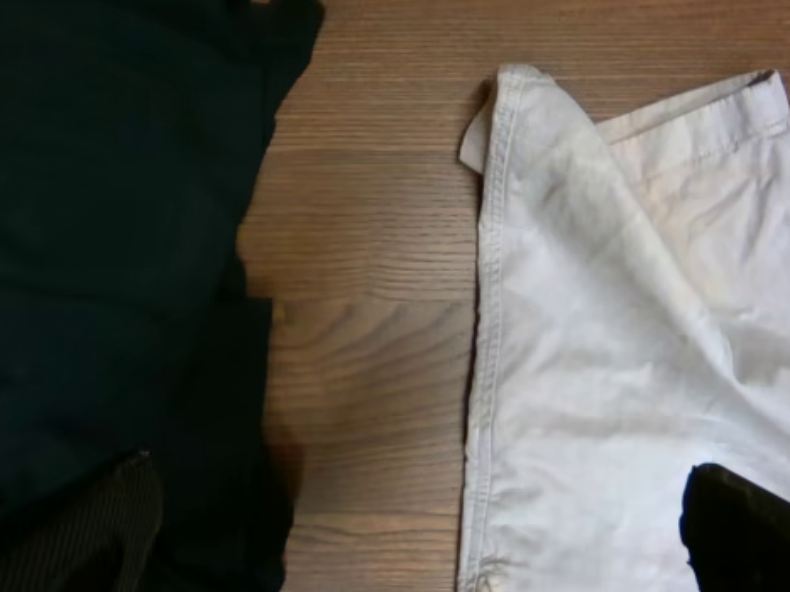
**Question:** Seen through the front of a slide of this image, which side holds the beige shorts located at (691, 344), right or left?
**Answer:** Right

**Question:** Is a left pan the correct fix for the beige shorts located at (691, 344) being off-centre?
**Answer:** No

